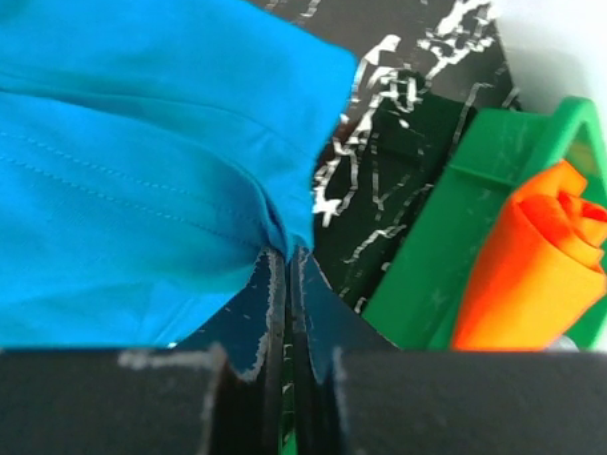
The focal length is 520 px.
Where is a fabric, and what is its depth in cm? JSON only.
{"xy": [537, 274], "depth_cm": 21.4}
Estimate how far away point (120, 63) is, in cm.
15.6
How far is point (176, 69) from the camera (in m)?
0.169
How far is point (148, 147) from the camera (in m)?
0.161
